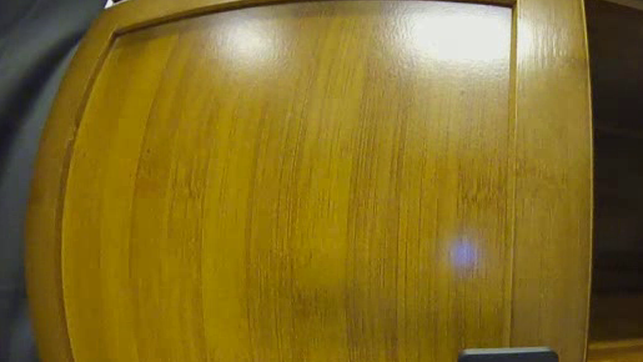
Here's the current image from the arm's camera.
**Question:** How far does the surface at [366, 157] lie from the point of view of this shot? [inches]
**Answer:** 5.9 in

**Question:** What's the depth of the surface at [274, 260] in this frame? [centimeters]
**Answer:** 15.2 cm

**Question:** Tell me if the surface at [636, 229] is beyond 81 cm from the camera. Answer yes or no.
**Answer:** No

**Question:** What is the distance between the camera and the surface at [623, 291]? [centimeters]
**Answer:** 38.7 cm

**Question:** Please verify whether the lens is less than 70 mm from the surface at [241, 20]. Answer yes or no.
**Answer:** No

